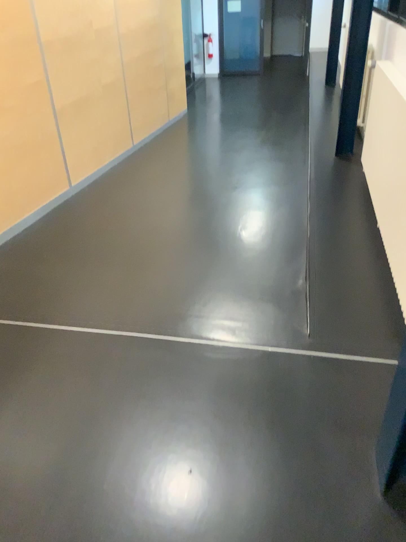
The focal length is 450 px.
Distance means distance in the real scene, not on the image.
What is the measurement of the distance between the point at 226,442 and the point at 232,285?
1.03m

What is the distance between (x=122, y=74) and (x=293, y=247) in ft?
10.7

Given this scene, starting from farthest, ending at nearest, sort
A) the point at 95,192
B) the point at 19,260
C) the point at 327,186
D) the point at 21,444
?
1. the point at 95,192
2. the point at 327,186
3. the point at 19,260
4. the point at 21,444

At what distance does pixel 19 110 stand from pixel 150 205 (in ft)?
3.85

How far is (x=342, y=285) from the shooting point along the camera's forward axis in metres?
2.38

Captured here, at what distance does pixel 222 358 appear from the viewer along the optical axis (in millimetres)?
1963

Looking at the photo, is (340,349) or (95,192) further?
(95,192)

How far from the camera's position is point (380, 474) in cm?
143

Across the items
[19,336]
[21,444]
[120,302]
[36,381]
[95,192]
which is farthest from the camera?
[95,192]

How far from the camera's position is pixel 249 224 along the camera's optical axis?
128 inches

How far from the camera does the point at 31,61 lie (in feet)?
10.6

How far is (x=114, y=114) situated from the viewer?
191 inches

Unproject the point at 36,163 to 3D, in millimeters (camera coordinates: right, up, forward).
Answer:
(-1255, 770, 3389)

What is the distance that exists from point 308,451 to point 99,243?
200 cm

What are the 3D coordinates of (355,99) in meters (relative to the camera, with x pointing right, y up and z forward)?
(1.30, 1.41, 3.82)

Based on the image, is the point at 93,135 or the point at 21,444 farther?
the point at 93,135

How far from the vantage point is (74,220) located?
136 inches

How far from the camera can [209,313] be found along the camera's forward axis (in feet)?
7.40

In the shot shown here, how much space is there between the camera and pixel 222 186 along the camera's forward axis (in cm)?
404

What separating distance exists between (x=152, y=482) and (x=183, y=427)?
23 centimetres

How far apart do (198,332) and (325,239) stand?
3.87ft

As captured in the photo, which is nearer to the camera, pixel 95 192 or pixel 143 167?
pixel 95 192

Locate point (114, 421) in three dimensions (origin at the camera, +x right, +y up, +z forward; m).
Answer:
(-0.33, -0.59, 1.70)
